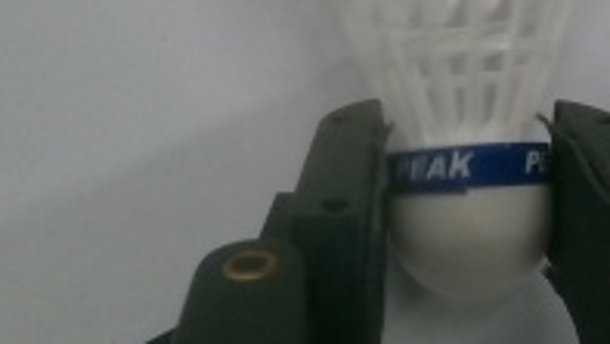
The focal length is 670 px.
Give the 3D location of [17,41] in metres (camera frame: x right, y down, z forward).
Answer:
(-0.046, -0.022, 0.116)

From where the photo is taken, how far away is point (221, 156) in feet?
0.374

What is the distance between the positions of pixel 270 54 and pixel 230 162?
0.88 inches

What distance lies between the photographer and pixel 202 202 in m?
0.111

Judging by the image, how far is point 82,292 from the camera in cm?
10.3

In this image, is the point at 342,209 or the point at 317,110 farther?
the point at 317,110

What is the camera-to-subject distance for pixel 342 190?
77mm

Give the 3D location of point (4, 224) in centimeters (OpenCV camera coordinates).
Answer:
(-4.3, 0.7, 10.5)

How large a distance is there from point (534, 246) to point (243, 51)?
0.208 feet

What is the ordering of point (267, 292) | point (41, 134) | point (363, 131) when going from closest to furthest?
1. point (267, 292)
2. point (363, 131)
3. point (41, 134)

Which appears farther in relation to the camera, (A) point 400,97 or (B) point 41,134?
(B) point 41,134

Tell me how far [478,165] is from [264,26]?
59 millimetres

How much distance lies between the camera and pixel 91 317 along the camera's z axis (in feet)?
0.336

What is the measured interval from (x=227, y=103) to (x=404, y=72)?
0.044m

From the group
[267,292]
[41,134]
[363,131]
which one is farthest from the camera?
[41,134]

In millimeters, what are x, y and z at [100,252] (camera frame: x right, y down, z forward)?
(-29, 12, 106)

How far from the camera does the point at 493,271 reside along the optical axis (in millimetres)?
85

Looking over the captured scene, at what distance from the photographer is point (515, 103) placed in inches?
3.22

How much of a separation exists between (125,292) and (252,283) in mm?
41

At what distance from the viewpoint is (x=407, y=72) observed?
8.2 centimetres

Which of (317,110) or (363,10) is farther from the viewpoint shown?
(317,110)

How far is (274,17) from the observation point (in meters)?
0.126

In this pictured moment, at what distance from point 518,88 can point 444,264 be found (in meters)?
0.024
